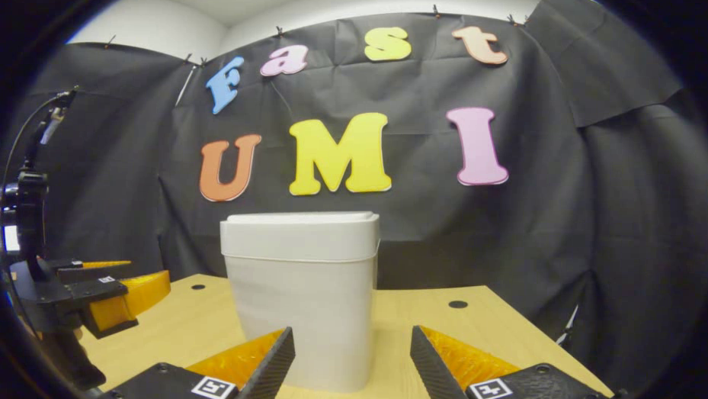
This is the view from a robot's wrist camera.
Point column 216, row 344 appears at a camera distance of 366 mm.
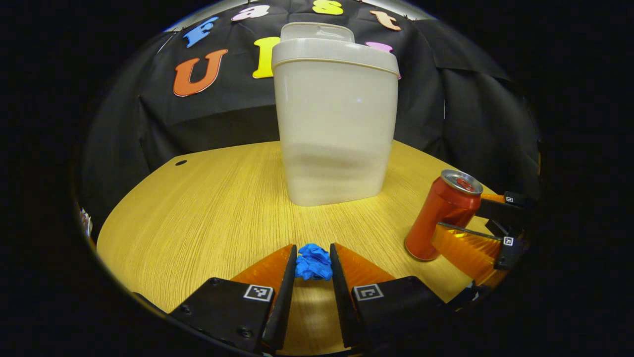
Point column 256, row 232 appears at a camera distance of 199 mm.
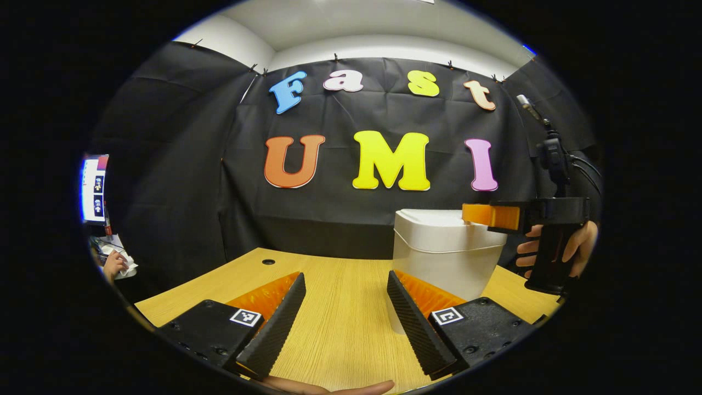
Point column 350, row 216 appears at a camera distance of 711 mm.
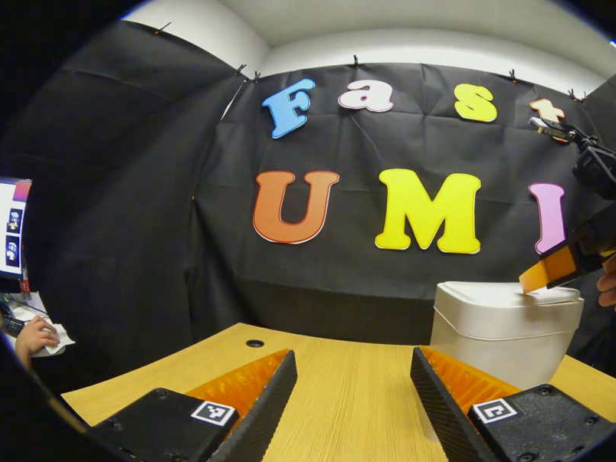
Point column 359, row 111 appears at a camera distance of 811 mm.
